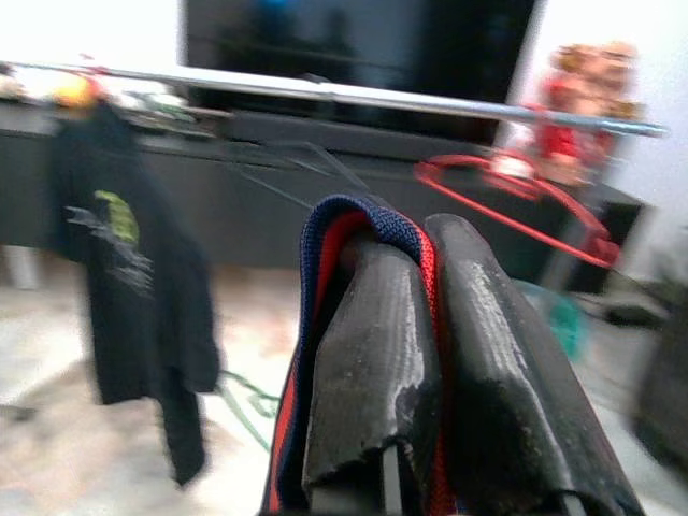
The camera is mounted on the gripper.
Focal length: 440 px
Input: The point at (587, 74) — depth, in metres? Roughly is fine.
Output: 1.34 metres.
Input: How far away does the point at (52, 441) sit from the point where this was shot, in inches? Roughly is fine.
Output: 36 inches.
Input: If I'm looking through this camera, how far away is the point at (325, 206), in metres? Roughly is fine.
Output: 0.09 metres.
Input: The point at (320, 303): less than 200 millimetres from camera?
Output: Yes.
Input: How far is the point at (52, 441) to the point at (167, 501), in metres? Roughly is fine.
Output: 0.29 metres.
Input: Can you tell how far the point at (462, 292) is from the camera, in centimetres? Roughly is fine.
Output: 6 centimetres.
